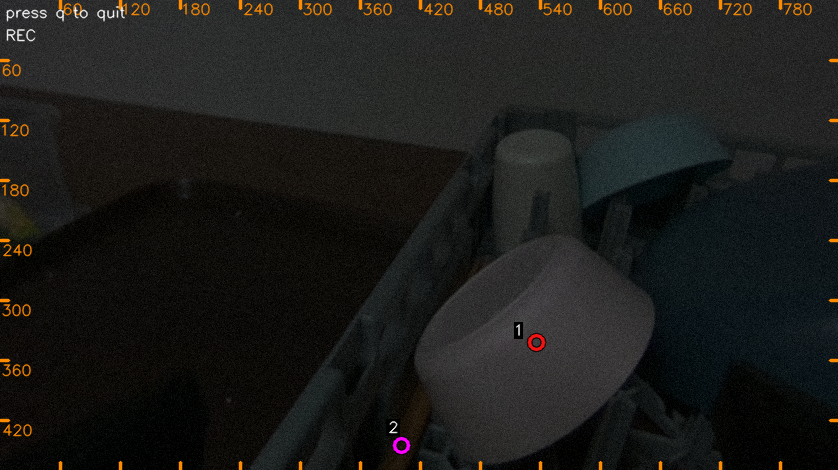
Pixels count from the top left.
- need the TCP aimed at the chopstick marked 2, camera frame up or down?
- Down
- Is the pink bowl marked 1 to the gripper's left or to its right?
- Right
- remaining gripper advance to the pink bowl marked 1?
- 93 millimeters
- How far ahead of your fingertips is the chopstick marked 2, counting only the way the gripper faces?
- 104 millimeters
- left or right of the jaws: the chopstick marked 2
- Left
